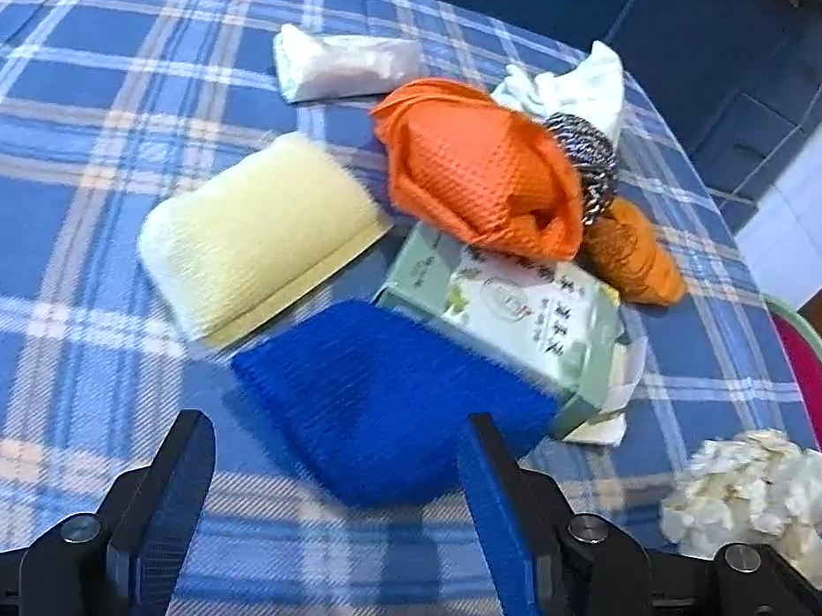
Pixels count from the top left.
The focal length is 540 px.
**If the robot picked up the plastic packet at (x=311, y=67), which horizontal direction would it need to carry it to reach the white tissue at (x=746, y=487)?
1. left 2. right**
2

**Which direction, right or left, would a robot push the white tissue at (x=746, y=487) to get it to the yellow sponge at (x=232, y=249)?
1. right 2. left**
2

**Fingers open to 11 centimeters. Is the yellow sponge at (x=232, y=249) narrow enough for them?
1. Yes 2. No**
1

**Which vertical direction in the image is the plastic packet at (x=311, y=67) from the yellow sponge at (x=232, y=249)? Select up or down.
1. up 2. down**
1

**in the photo, does the yellow sponge at (x=232, y=249) have to go down or up to get to the white tissue at (x=746, y=487)?
1. up 2. down**
2

**If the plastic packet at (x=311, y=67) stays put, does the white tissue at (x=746, y=487) need a nudge closer to the camera or farther from the camera to meet it?
1. farther 2. closer**
1

